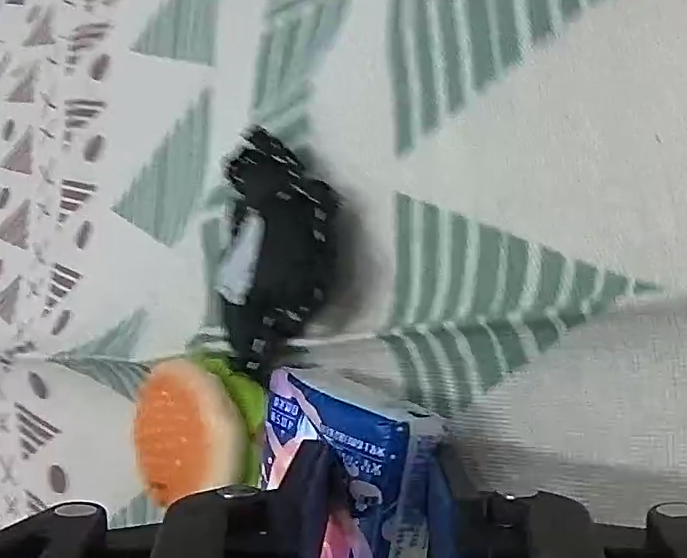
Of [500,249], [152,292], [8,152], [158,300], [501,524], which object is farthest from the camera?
[8,152]

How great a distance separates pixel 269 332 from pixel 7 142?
33.1 centimetres

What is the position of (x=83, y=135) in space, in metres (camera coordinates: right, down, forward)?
(-0.133, -0.073, 0.362)

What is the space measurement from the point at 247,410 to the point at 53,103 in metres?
0.28

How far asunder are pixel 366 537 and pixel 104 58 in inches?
12.03

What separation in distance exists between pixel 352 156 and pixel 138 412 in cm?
10.1

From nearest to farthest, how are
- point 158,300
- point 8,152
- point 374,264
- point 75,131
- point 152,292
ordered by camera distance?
1. point 374,264
2. point 158,300
3. point 152,292
4. point 75,131
5. point 8,152

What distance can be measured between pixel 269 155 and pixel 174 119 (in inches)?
4.20

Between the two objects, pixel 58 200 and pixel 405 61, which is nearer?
pixel 405 61

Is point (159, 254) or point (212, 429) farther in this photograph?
point (159, 254)

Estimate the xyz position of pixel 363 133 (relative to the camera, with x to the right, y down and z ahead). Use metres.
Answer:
(0.005, -0.039, 0.198)

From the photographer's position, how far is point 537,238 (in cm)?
15.8

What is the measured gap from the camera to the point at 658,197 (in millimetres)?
141

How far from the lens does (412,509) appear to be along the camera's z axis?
13.5 centimetres

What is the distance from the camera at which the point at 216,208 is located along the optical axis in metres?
0.24

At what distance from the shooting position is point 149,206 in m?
0.30

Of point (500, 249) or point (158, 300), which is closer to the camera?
point (500, 249)

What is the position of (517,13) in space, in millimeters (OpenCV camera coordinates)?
(42, -65, 172)

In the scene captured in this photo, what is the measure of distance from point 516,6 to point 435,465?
4.40 inches

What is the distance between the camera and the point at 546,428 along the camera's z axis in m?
0.15

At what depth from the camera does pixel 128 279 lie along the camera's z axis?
301 mm

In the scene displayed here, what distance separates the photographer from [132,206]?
310 millimetres

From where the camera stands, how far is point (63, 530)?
8.5 centimetres
